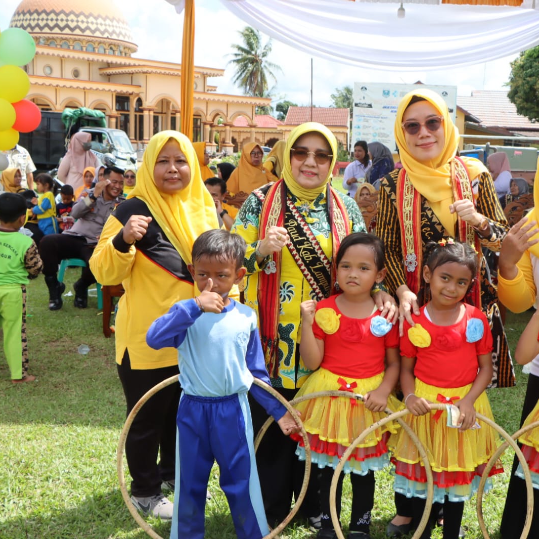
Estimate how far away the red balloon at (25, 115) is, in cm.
644.5
